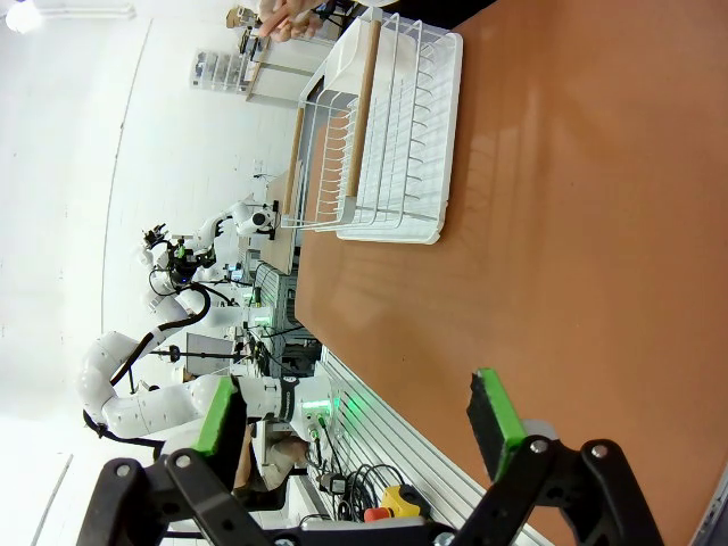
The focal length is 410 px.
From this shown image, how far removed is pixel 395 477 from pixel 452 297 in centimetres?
44.5

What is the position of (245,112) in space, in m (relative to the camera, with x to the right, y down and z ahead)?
(-1.621, -2.274, 5.126)

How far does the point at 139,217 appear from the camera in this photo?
4.751m

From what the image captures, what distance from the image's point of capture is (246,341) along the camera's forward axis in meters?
2.671

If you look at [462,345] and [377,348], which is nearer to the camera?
[462,345]

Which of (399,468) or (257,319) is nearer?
(399,468)

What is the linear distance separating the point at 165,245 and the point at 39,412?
17.952 ft

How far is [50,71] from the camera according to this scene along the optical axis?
3.979m

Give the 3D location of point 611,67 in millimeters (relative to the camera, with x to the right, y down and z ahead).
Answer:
(224, -193, 292)

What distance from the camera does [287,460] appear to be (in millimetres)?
2442

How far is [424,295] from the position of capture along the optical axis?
570 millimetres

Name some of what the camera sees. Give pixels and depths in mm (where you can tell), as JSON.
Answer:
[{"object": "table", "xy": [546, 238], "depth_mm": 370}, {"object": "dish rack", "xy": [380, 142]}]

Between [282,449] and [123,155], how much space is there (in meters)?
4.339

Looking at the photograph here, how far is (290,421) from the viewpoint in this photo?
3.567ft

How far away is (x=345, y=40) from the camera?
56.3cm

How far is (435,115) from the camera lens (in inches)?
22.53

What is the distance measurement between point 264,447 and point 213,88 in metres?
4.734

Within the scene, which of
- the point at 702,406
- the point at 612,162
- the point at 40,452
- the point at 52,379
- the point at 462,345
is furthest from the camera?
the point at 52,379
